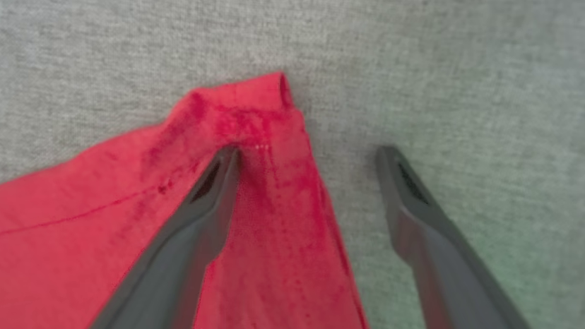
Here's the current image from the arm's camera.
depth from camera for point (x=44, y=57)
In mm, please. 124
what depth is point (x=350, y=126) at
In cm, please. 10.7
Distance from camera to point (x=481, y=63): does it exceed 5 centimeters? yes
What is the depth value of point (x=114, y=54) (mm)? 118
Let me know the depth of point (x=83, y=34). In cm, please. 11.9
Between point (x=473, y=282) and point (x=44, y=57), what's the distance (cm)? 15.2
